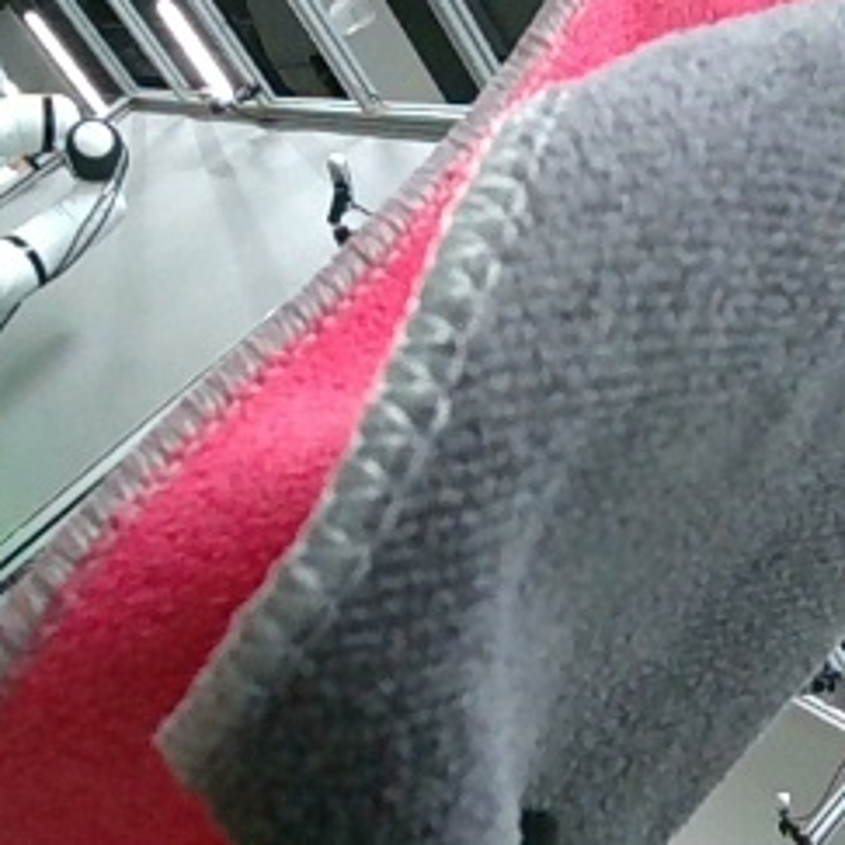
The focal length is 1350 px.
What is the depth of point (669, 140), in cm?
12.8
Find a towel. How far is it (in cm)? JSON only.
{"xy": [526, 516], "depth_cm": 12.1}
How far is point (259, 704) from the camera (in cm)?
10.7
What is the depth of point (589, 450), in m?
0.13
